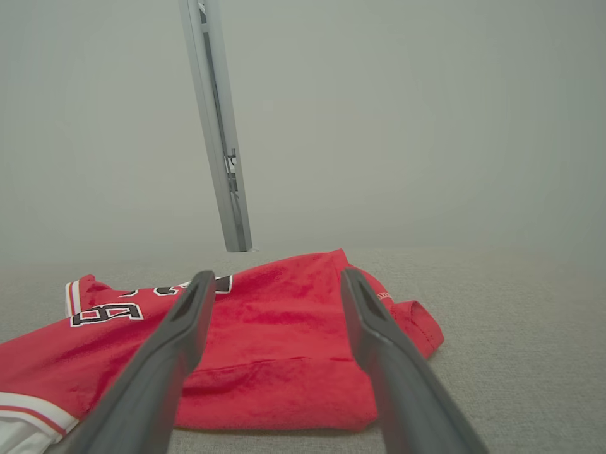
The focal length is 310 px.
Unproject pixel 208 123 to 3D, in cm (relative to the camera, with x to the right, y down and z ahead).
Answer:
(-21.4, -23.3, 70.7)

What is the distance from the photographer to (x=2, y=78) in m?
0.677

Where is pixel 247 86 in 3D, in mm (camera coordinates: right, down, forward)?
(-121, -301, 682)

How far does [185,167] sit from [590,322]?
0.744m

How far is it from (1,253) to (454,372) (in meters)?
1.212

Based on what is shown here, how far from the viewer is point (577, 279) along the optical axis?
0.392 meters

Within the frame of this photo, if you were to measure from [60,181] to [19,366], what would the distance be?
727 millimetres

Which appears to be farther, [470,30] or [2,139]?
[2,139]

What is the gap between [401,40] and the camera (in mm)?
636

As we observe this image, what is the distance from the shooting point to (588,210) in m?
0.718

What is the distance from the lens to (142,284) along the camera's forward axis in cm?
40.6

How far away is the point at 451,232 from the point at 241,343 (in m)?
0.658

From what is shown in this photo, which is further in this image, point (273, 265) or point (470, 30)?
point (470, 30)

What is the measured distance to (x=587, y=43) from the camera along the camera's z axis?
0.612 meters

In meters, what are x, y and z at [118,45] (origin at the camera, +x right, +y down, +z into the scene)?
(-0.391, -0.387, 0.650)

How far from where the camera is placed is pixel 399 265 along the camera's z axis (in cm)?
43.2

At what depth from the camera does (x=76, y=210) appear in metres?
0.790

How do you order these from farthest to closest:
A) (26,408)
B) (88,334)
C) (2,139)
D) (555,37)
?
(2,139) > (555,37) > (88,334) > (26,408)

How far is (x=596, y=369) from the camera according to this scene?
0.250 metres

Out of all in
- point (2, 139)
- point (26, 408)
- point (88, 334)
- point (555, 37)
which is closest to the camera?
point (26, 408)

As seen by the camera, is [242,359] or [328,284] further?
[328,284]

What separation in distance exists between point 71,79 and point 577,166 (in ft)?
3.644

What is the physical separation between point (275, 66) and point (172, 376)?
70.2cm
